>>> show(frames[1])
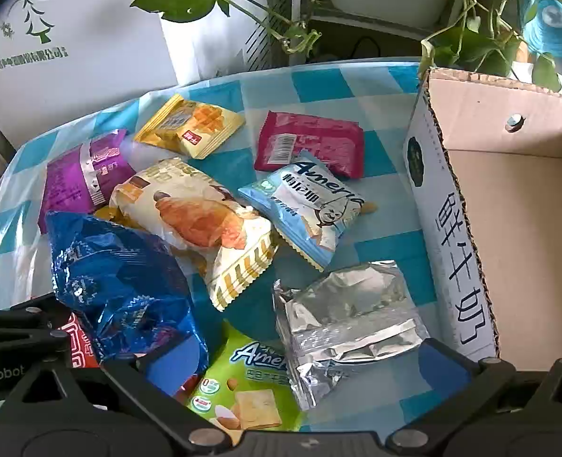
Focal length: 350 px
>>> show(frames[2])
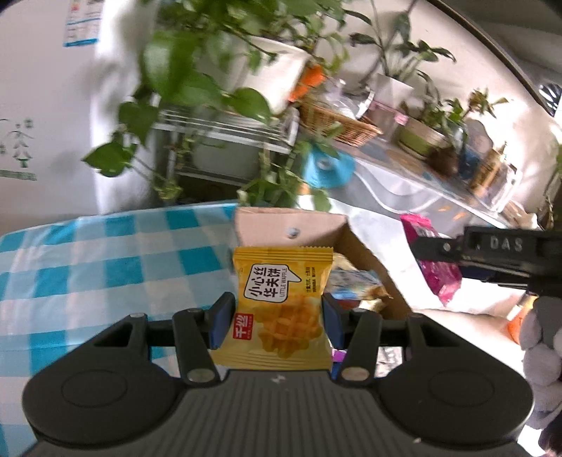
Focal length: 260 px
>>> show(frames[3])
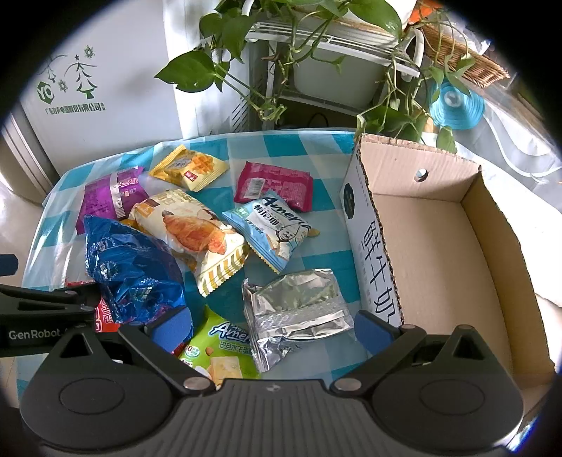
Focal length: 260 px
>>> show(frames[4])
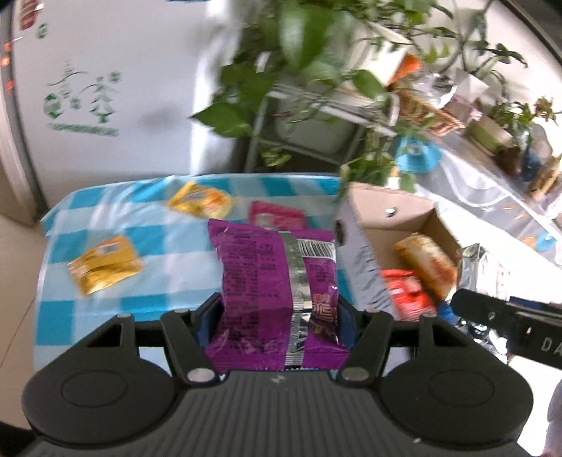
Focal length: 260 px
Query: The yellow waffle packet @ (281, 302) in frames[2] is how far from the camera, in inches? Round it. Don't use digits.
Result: Five inches.
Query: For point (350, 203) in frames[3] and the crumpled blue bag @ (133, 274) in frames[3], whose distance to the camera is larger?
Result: Point (350, 203) in frames[3].
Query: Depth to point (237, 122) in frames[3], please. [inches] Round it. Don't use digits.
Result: Twenty-one inches.
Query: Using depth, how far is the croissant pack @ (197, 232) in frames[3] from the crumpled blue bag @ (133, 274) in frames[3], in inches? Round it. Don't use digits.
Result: Three inches.
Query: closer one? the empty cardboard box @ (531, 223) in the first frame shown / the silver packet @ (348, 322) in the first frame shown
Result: The silver packet.
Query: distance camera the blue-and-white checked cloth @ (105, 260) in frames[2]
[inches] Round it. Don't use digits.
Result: Twelve inches.
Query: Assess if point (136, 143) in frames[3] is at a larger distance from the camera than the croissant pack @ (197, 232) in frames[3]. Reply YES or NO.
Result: YES.
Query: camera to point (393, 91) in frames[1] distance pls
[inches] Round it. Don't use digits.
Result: Thirteen inches.
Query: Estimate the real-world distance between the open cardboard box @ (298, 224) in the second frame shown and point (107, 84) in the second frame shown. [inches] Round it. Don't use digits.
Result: Fourteen inches.
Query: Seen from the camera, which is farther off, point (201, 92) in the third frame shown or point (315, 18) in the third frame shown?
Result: Point (201, 92) in the third frame shown.
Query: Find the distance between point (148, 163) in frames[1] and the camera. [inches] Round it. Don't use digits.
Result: Twelve inches.
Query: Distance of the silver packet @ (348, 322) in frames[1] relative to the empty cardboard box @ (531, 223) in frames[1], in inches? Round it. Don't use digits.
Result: Seven inches.
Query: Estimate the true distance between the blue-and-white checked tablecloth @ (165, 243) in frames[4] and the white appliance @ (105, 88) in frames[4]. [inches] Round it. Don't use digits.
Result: Eleven inches.
